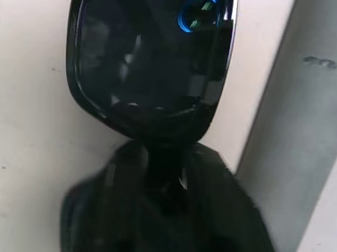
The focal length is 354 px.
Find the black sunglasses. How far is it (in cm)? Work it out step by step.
Position in the image: (148, 44)
Edge pixels: (67, 28), (232, 42)
Size in the image = √((232 - 67)² + (42 - 28)²) = 166 px
Physical size ≈ 5.2 cm
Depth = focal length × physical size / size in the image = 354 × 5.2 / 166 = 11.1 cm
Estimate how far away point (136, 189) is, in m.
0.10
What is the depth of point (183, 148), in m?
0.12
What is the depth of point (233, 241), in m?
0.08
